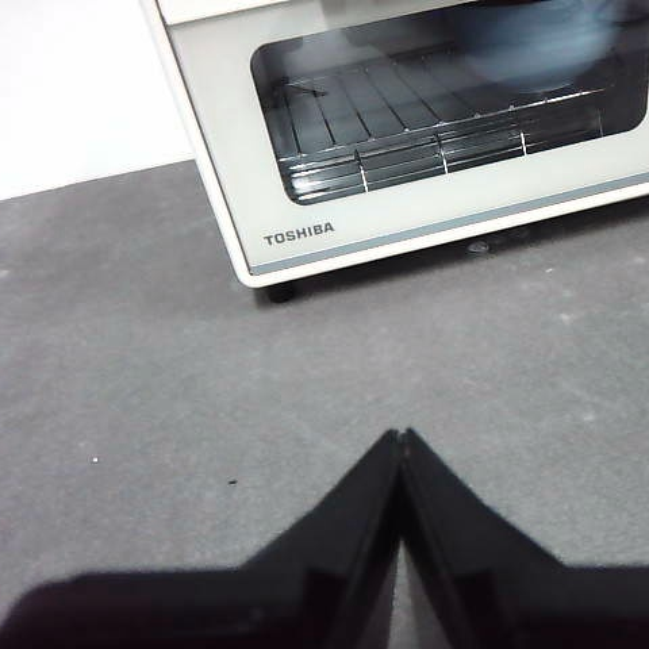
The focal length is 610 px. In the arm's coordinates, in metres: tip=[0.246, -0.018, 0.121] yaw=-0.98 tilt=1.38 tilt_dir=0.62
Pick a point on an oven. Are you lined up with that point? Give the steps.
Oven: at (471, 122)
Spot straight below the gripper: below the image
Error right in the image ≈ 0.040 m
Error up in the image ≈ 0.271 m
Image right, in the arm's axes = (cos(yaw), sin(yaw)) = (cos(-0.98), sin(-0.98)) = (0.557, -0.830)
Image up, in the arm's axes = (-sin(yaw), cos(yaw)) = (0.830, 0.557)
Move = error right · image right + error up · image up = 0.040 · (0.557, -0.830) + 0.271 · (0.830, 0.557) = (0.247, 0.118) m
Target = tip + move = (0.246, -0.018) + (0.247, 0.118) = (0.493, 0.100) m
Distance to move = √(0.247² + 0.118²) = 0.274 m
Lined up (within 0.02 m)? 0.274 ≥ 0.02, so no
